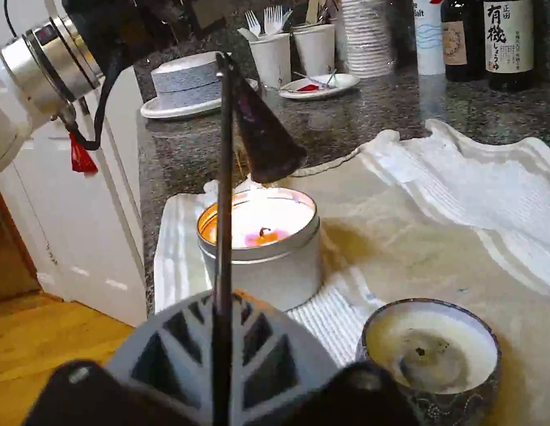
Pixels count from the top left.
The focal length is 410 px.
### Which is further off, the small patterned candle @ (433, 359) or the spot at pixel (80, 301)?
the spot at pixel (80, 301)

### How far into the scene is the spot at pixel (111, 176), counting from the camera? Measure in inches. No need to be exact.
47 inches

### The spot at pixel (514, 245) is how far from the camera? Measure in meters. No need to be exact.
0.27 meters

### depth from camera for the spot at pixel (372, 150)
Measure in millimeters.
443 millimeters

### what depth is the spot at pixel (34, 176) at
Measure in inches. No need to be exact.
55 inches

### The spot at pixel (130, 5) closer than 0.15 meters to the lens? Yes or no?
no

